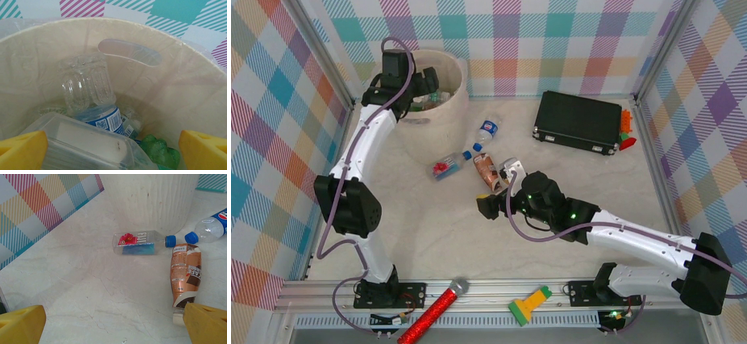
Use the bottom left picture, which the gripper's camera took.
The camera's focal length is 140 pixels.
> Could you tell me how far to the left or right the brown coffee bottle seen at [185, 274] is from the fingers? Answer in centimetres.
13.8 right
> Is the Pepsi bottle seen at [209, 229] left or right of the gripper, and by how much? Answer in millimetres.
230 right
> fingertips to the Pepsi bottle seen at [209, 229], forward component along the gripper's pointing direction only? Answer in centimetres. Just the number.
26.2
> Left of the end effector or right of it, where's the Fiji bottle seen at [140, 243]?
right
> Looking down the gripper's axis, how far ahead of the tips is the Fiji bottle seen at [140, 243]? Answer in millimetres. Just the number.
262
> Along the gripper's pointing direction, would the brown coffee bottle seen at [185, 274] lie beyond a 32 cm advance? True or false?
false
